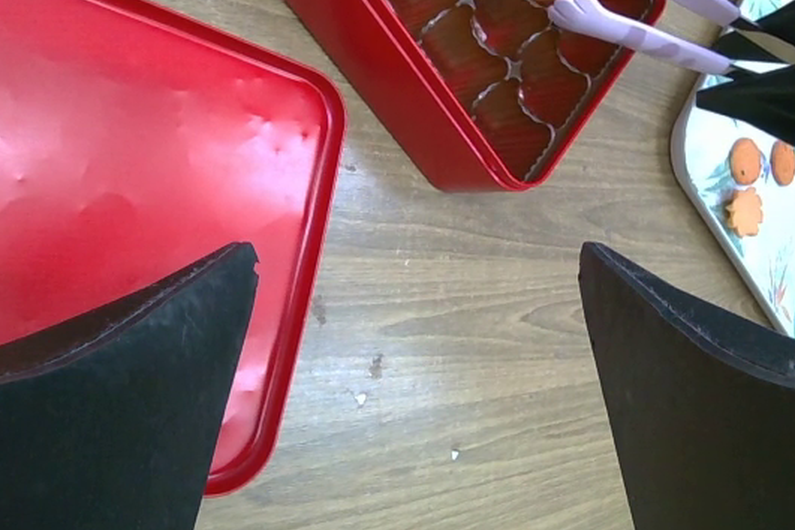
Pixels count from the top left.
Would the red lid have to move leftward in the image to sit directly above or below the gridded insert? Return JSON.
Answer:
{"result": "no"}
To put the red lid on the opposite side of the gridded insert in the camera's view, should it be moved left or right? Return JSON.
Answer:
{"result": "right"}
